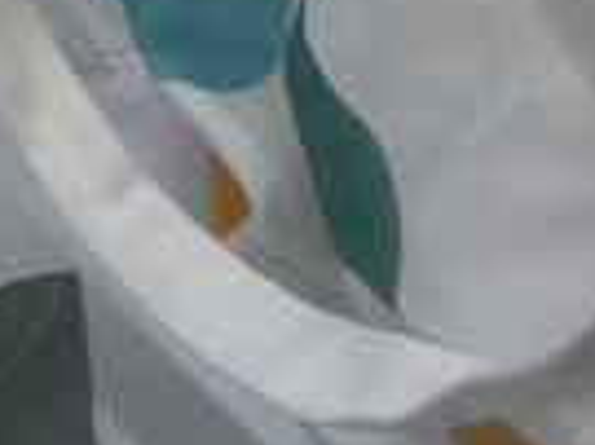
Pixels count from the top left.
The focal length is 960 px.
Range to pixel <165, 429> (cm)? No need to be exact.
About 26 centimetres.
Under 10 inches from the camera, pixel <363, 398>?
Yep.
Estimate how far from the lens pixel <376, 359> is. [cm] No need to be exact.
About 17 centimetres.
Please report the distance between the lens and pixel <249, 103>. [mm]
About 280 millimetres.
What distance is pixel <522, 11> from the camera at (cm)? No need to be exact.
About 16 centimetres.
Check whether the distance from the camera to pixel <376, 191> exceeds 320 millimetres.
Nope.
